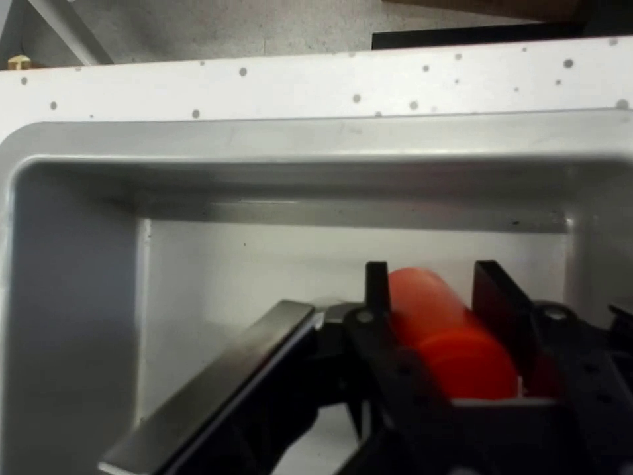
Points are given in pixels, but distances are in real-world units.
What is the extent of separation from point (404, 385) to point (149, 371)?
0.696ft

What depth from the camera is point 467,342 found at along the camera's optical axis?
124mm

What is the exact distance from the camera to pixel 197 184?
221 mm

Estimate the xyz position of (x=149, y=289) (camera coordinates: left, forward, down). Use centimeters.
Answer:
(8.7, 26.4, 2.8)

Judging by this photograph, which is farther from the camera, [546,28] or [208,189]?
[546,28]

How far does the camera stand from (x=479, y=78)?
0.473ft

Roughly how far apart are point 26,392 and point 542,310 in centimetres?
22.0

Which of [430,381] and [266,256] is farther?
[266,256]

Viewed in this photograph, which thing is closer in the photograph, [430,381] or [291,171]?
[430,381]

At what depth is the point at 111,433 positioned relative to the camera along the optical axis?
265 mm

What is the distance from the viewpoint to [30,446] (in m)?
0.230

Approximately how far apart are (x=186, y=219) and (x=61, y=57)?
0.813 metres

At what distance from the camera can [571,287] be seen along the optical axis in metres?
0.185

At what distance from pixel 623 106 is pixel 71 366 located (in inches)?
9.96

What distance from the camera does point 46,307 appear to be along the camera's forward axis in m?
0.233

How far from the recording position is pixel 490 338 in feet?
0.414

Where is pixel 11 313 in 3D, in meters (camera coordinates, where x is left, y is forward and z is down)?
(0.130, 0.220, 0.033)
